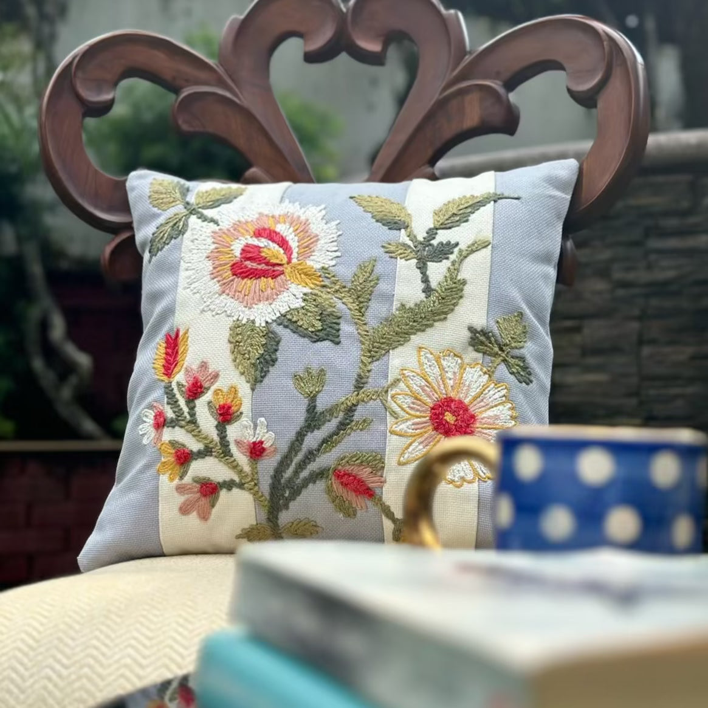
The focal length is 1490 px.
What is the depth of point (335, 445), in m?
1.279
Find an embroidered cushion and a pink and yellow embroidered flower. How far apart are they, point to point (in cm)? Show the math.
Embroidered cushion: at (327, 355), depth ≈ 129.9 cm
Pink and yellow embroidered flower: at (263, 261), depth ≈ 135.8 cm
Difference in the image plane ≈ 10.4 cm
Depth difference = 135.8 - 129.9 = 5.9 cm
Distance = √(difference in the image plane² + depth difference²) = √(10.4² + 5.9²) = 12.0 cm
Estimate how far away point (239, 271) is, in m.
1.356
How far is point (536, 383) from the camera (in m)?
1.320
